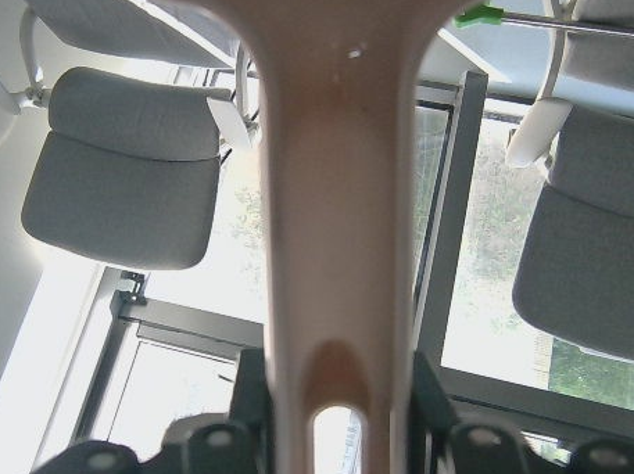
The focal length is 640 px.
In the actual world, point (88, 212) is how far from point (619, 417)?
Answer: Approx. 145.3 centimetres.
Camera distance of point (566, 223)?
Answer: Approx. 118.9 centimetres.
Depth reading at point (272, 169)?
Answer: Approx. 12.8 centimetres.
